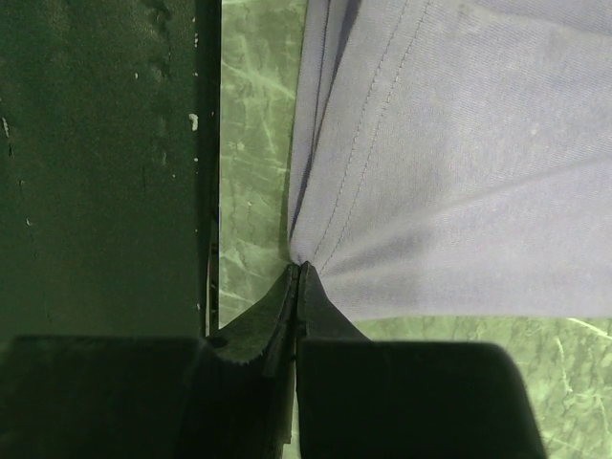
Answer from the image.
In this photo, does point 174,323 lie less than 70 millimetres from the point the shot was taken from? Write 1 for yes and 0 for no. 0
Depth reading at point 305,185? Use a full sentence. The distance between the lens and point 305,185 is 143 millimetres.
what is distance of point 579,407 to the camera
Use a full sentence. The depth of point 579,407 is 216 millimetres.
Length of the straight line joining point 212,174 and point 305,185? Use a full sentence. Measured in 3D, the distance from point 212,174 to point 305,185 is 35 millimetres.
